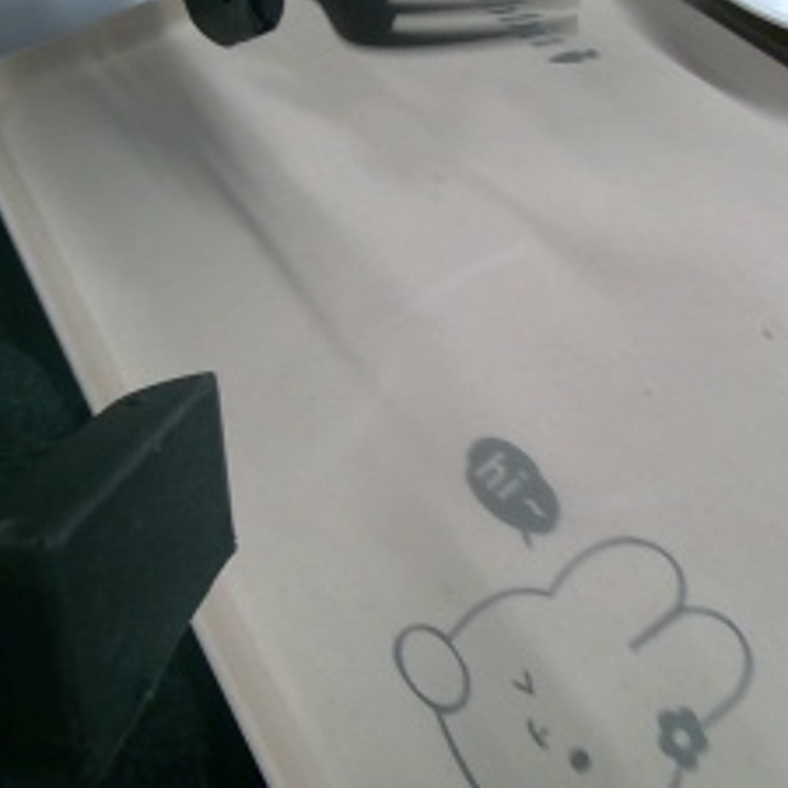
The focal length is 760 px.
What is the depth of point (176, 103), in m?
0.301
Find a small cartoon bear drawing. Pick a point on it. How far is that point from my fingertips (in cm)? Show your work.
Where the fingertips would meet: pixel (538, 411), depth ≈ 11.2 cm
Small cartoon bear drawing: pixel (579, 681), depth ≈ 17.9 cm
Ahead = object depth - fingertip depth = 17.9 - 11.2 = 6.7 cm
Right of the fingertips ≈ 1.5 cm
Down from the fingertips ≈ 6.8 cm
Straight-line distance = sqrt(ahead^2 + right^2 + down^2) = sqrt(6.7^2 + 1.5^2 + 6.8^2) = 9.7 cm
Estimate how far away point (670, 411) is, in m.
0.219
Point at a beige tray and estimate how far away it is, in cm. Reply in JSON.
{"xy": [607, 260], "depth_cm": 25.0}
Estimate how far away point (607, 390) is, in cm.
22.3
